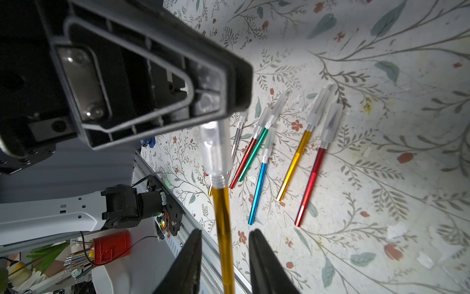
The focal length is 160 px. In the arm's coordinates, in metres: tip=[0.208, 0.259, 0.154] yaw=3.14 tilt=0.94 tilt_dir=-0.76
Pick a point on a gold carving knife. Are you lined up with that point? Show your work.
Gold carving knife: pixel (222, 216)
Spot straight below the gripper: (228, 238)
Error right in the image ~ 0.008 m, after correcting for the viewing angle (in raw pixels, the point is left of the landing spot)
Error up in the image ~ 0.015 m
Image right, in the arm's axes = (cos(yaw), sin(yaw)) = (cos(3.14), sin(3.14)) = (-1.000, 0.002)
Image up, in the arm's axes = (-sin(yaw), cos(yaw)) = (-0.002, -1.000)
Move = error right * image right + error up * image up = 0.008 * (-1.000, 0.002) + 0.015 * (-0.002, -1.000) = (-0.008, -0.015) m
Goal = tip + move = (0.208, 0.259) + (-0.008, -0.015) = (0.200, 0.244) m
Distance to move = sqrt((-0.008)**2 + (-0.015)**2) = 0.017 m
Lined up (within 0.02 m)? 0.017 < 0.02, so yes
